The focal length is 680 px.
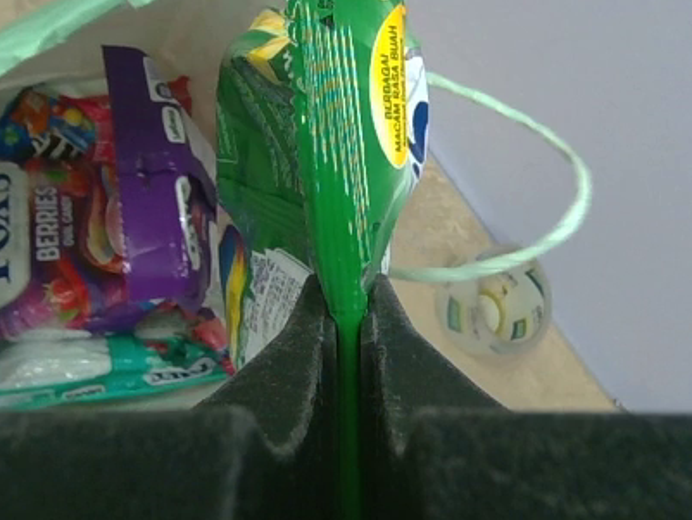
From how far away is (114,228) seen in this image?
0.379 meters

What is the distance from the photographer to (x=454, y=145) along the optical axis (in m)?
0.609

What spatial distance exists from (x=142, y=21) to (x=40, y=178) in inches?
5.11

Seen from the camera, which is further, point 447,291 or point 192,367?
point 447,291

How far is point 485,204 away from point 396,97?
1.708 feet

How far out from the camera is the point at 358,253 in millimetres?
121

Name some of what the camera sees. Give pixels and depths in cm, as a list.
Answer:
- green packet (344,102): 11.8 cm
- purple packet (16,249): 35.6 cm

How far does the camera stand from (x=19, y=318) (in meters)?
0.341

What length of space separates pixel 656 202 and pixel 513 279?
0.479 feet

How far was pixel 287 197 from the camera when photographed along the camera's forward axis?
0.547 ft

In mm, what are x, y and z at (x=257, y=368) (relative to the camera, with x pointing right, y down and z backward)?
(-12, 15, -94)

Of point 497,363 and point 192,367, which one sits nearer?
point 192,367

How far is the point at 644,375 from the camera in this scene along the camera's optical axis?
2.161ft

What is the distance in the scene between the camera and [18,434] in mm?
34

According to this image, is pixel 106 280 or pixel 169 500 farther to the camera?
pixel 106 280

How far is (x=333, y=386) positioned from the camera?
0.088 metres

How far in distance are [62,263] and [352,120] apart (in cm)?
28.4

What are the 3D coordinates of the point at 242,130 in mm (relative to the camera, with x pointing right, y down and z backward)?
(-29, -37, -191)
